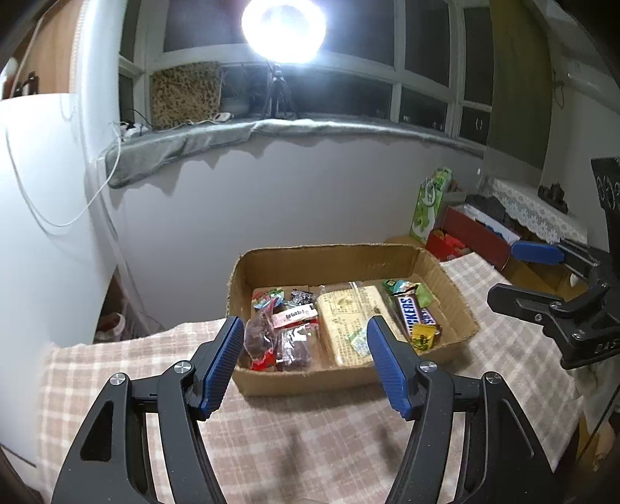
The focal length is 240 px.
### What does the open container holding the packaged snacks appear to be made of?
The container appears to be made of cardboard.

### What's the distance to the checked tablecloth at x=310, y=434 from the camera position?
0.176 m.

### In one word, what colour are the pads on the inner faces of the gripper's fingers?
Blue

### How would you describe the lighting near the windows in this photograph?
A very bright white lamp is glaring and overexposed against the dark window panes.

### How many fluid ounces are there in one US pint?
One US pint contains 16 US fluid ounces.

